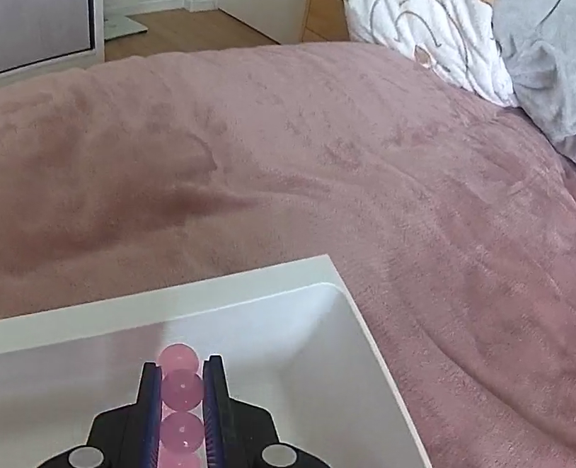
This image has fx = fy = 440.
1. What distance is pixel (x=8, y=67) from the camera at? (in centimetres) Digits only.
121.1
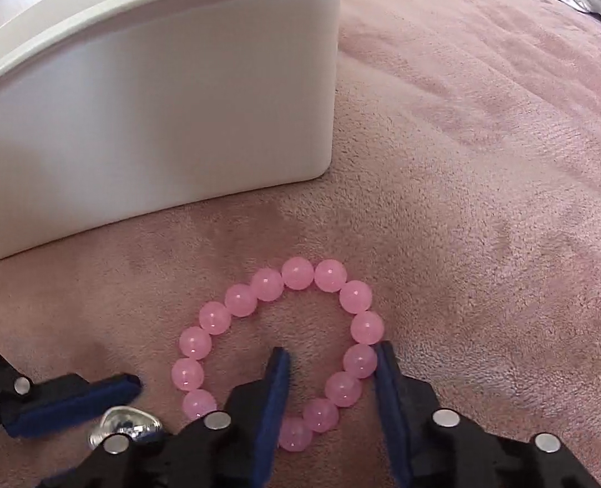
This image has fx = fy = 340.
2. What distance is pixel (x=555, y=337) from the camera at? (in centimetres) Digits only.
9.3
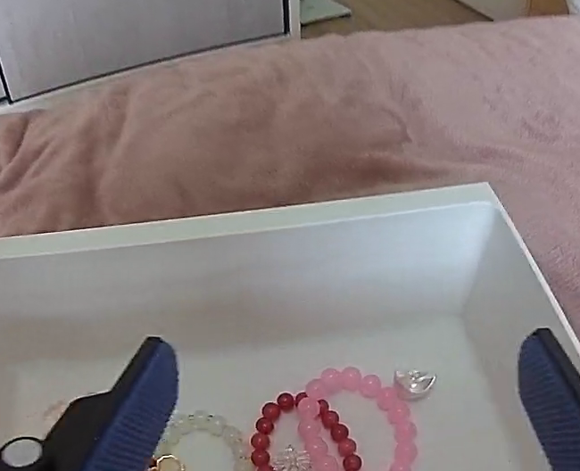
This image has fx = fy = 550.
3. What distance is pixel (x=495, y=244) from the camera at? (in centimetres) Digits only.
27.3
